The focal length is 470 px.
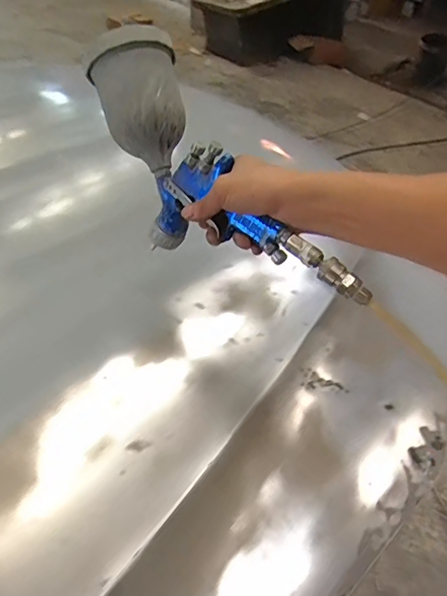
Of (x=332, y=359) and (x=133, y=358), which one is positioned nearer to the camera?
(x=133, y=358)

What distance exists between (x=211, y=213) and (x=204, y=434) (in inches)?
9.37

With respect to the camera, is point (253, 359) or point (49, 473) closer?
point (49, 473)

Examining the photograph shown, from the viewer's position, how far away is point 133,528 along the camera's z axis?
1.487ft

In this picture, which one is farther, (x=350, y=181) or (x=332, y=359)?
(x=332, y=359)

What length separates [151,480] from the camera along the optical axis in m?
0.478

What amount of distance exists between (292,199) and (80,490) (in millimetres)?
347

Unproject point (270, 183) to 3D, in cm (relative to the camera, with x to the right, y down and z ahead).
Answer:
(4.3, -10.5, 43.2)

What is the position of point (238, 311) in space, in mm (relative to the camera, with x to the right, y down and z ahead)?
(19, 18, 626)

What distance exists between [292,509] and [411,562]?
111.3 centimetres

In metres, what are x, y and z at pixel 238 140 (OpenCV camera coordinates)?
(0.040, -0.415, 1.246)

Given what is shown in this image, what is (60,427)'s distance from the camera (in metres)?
0.503

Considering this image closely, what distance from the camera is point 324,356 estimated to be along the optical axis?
621 mm

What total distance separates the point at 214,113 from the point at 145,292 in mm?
761

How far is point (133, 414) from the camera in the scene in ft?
1.692

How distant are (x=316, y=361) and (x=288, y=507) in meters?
0.188

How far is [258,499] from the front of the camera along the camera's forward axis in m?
0.494

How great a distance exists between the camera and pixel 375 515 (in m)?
0.501

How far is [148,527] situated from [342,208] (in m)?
0.347

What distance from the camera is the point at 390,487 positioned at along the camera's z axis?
20.61 inches

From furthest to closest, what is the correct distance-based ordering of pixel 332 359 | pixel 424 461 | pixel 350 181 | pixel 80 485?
pixel 332 359
pixel 424 461
pixel 80 485
pixel 350 181

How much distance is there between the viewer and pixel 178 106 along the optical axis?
53.2cm

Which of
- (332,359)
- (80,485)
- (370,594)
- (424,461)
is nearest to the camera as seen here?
(80,485)
